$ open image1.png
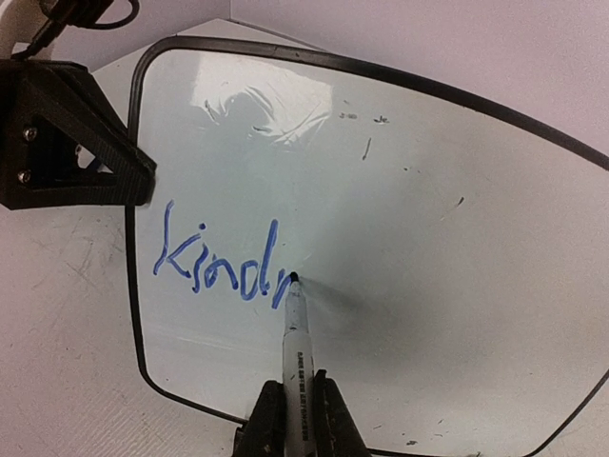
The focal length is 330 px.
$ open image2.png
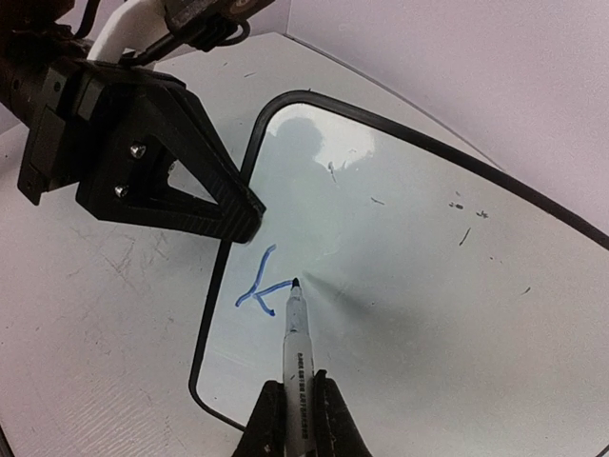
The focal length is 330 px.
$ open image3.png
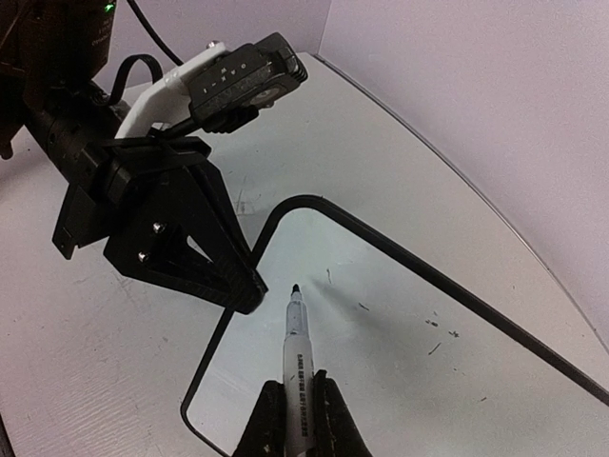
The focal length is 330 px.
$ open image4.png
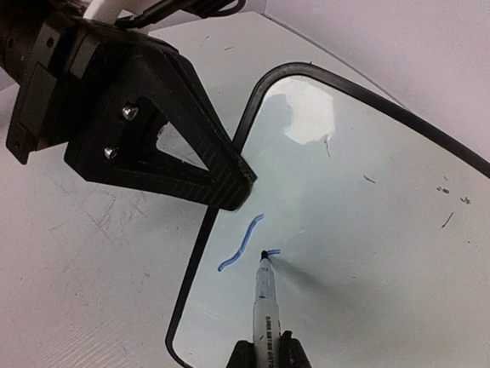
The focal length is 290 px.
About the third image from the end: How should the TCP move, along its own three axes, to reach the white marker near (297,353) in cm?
left by 0.2, up by 1.0, forward by 0.9
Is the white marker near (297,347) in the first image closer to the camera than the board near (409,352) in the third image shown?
yep
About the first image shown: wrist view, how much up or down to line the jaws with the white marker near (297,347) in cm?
up by 1.1
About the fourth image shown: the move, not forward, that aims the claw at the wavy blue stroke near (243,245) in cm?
left by 1.3, up by 1.0
